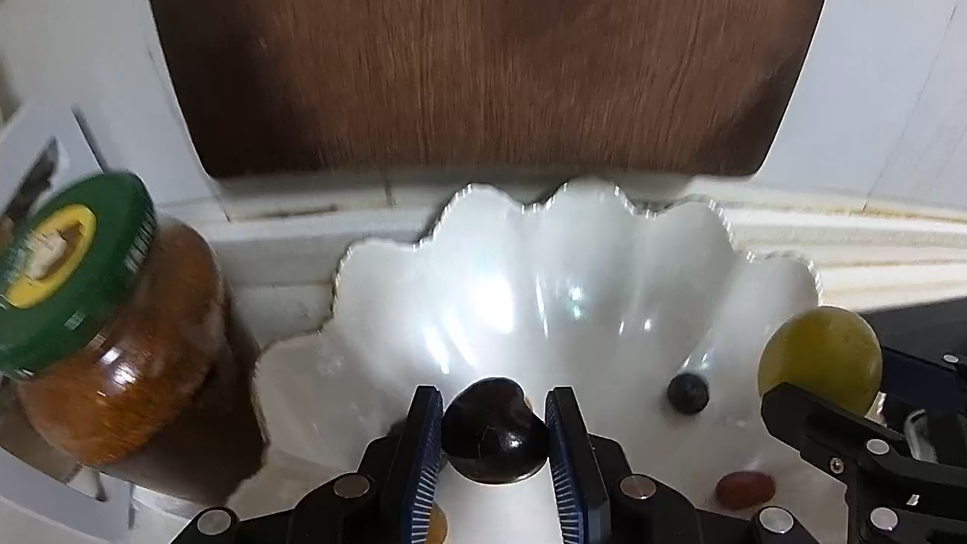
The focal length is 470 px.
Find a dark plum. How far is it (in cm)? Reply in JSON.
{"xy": [494, 431], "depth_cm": 11.2}
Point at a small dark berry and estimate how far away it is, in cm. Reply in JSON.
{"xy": [688, 393], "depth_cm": 21.1}
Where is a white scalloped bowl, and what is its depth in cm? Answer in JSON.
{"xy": [574, 252], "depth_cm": 23.7}
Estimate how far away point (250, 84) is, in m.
0.152
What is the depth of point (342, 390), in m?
0.182
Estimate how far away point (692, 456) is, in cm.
20.2
